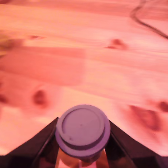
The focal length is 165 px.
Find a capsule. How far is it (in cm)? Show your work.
Pixel: (83, 130)
Opposite edges: (72, 156), (92, 105)
Apparent size = √((92 - 72)² + (156 - 105)²) = 55 px
Actual size ≈ 3.4 cm
Distance from the camera = focal length × actual size / apparent size = 165 × 3.4 / 55 = 10.2 cm
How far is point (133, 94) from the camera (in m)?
0.21
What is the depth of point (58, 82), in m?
0.23
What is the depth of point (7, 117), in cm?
20.4
